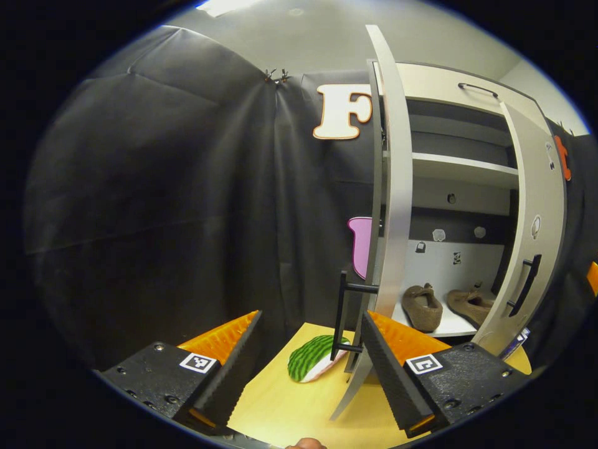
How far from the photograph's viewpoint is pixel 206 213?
0.537 metres

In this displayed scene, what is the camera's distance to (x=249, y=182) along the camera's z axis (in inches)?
27.30

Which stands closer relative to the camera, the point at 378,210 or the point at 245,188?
the point at 378,210

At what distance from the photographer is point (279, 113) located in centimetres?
76.6

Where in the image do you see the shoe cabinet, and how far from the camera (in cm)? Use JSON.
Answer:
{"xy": [465, 168], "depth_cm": 32.9}

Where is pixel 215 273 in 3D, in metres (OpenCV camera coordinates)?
(-0.262, 0.170, 0.564)

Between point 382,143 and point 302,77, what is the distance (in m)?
0.739

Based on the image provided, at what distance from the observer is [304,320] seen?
0.976m

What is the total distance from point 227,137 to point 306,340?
1.056 metres

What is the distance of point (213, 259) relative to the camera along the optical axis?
1.837 ft

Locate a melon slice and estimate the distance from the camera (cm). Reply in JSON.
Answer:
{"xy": [312, 357], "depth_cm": 59.8}

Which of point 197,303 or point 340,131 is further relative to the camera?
point 340,131

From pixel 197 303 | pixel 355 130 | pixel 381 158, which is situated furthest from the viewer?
pixel 355 130

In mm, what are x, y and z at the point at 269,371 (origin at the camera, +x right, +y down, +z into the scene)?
(-149, 727, 643)

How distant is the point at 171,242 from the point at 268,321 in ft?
1.934

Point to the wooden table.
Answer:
(290, 411)

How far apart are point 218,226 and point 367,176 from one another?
562 millimetres

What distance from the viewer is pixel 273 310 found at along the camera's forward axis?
0.830m

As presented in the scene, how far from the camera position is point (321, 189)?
0.788 m

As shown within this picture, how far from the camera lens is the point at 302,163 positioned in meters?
0.791
